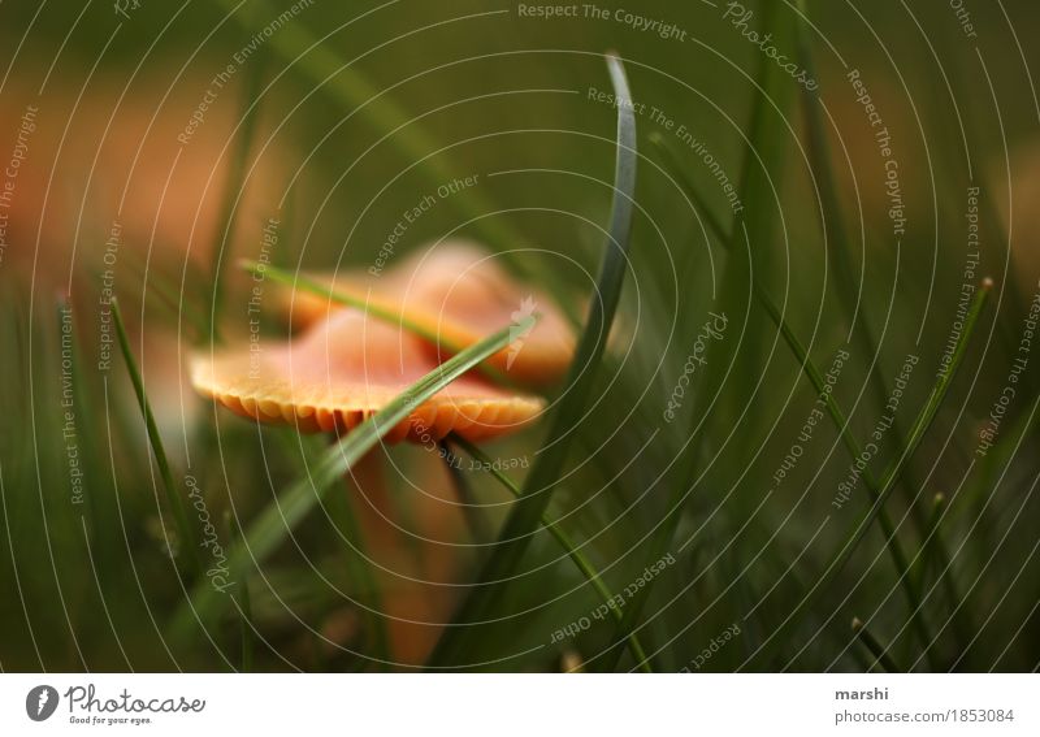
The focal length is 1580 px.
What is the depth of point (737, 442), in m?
0.16
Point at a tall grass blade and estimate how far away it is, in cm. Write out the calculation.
Pixel: (729, 295)
Edge pixels: (615, 664), (787, 25)
Size in pixels = √((787 - 615)² + (664 - 25)²) = 662 px
Physical size ≈ 6.8 cm
Distance = focal length × physical size / size in pixels = 1580 × 6.8 / 662 = 16.2 cm
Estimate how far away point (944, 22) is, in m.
0.17
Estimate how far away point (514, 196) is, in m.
0.18
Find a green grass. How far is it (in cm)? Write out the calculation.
Pixel: (564, 410)
Edge pixels: (455, 664), (622, 66)
Size in pixels = √((622 - 455)² + (664 - 66)²) = 621 px
Physical size ≈ 6.0 cm
Distance = focal length × physical size / size in pixels = 1580 × 6.0 / 621 = 15.3 cm
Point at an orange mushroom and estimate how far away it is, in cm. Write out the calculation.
Pixel: (355, 382)
Edge pixels: (194, 364), (542, 406)
Size in pixels = √((542 - 194)² + (406 - 364)²) = 351 px
Physical size ≈ 3.5 cm
Distance = focal length × physical size / size in pixels = 1580 × 3.5 / 351 = 15.8 cm
